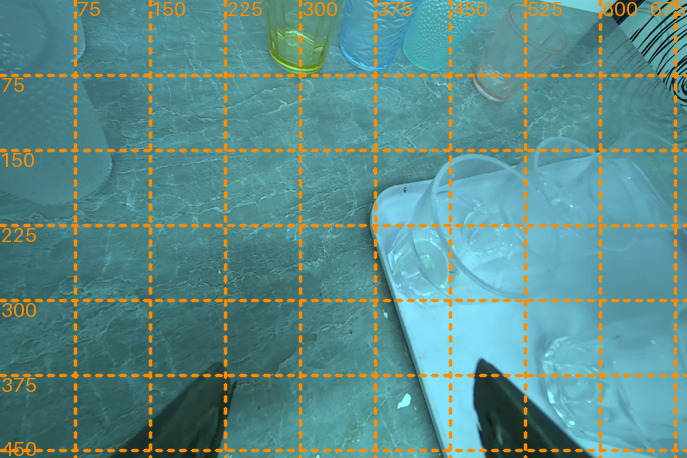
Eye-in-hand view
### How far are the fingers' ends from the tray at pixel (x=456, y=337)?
About 16.1 centimetres

